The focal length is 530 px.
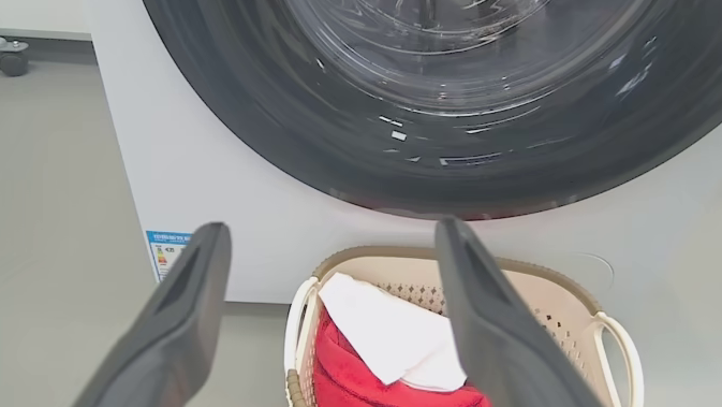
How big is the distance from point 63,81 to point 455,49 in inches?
37.78

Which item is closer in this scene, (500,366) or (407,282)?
(500,366)

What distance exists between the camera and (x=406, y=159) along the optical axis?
0.44 metres

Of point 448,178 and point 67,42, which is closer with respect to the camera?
point 448,178

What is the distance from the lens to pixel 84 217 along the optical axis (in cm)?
75.0

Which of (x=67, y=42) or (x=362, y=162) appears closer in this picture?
(x=362, y=162)

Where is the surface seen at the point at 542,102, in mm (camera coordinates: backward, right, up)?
(-414, 141, 78)

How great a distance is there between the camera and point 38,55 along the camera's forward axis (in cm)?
113.9

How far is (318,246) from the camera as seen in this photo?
56.1cm

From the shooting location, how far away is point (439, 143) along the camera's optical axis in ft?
1.43

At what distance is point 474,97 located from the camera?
45.9 centimetres

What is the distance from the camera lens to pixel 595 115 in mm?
403

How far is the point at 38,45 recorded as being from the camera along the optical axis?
1.12m

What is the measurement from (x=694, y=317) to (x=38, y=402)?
0.77 m

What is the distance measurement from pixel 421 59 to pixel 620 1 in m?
0.16

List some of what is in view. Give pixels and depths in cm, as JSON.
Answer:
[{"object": "washing machine door", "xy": [195, 35], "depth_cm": 37.7}]

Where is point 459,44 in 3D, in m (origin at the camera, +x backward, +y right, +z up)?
(-0.447, 0.085, 0.135)

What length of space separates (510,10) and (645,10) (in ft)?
0.32
